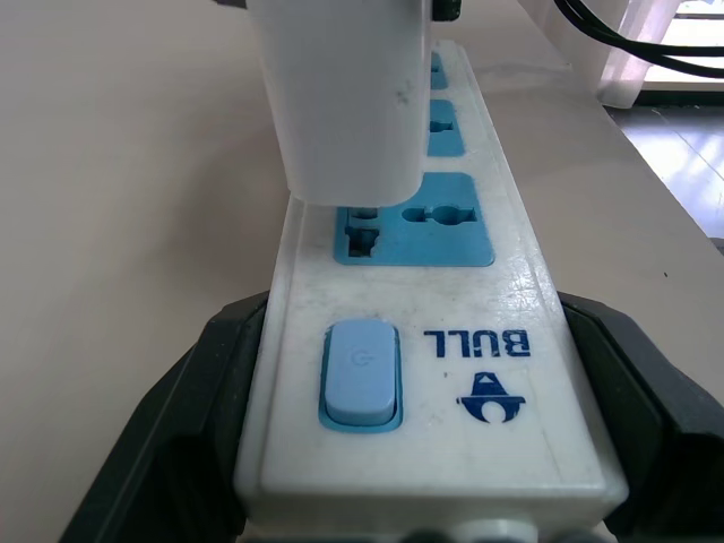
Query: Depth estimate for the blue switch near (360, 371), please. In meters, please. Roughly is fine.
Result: 0.07 m.
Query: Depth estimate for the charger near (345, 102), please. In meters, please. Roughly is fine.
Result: 0.06 m.
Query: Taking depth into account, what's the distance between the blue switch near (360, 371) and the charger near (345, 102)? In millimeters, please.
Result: 41 mm.
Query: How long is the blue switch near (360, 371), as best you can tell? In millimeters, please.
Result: 19 mm.
